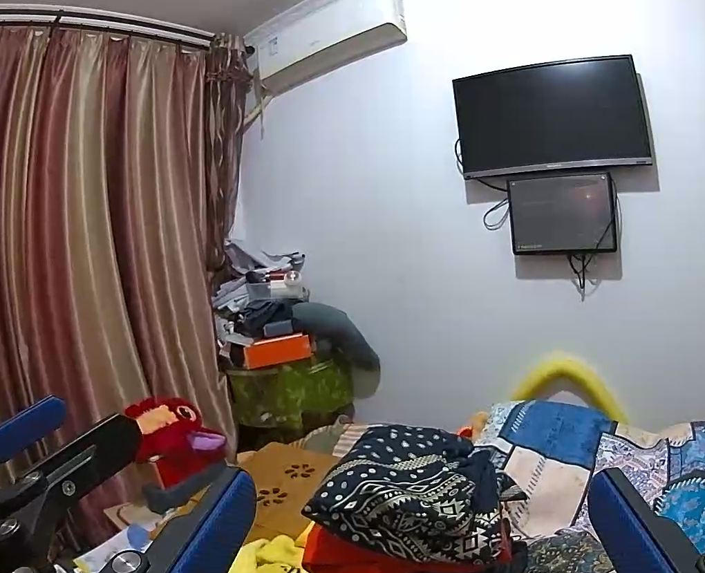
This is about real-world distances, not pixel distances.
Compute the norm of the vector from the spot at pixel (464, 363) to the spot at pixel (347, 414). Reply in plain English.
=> The segment joining the spot at pixel (464, 363) and the spot at pixel (347, 414) has a length of 0.63 m.
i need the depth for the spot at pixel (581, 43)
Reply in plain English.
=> Measured from the camera, the spot at pixel (581, 43) is 1.28 m away.
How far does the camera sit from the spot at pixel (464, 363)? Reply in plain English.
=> The spot at pixel (464, 363) is at a depth of 1.67 m.
